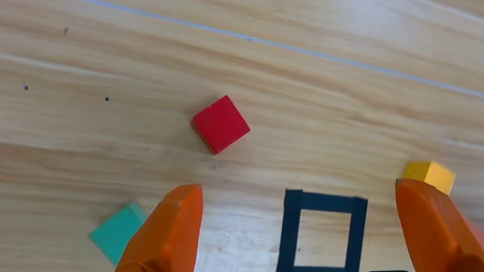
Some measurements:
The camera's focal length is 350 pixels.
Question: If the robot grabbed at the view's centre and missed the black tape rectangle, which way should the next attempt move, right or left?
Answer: Right.

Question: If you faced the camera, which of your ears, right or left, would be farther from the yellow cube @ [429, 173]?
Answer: Right.

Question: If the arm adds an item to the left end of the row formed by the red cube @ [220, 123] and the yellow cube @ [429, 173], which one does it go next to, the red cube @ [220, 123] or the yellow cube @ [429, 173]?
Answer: The red cube.

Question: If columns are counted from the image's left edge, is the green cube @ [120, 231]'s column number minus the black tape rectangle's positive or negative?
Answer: Negative.

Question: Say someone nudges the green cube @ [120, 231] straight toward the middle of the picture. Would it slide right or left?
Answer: Right.

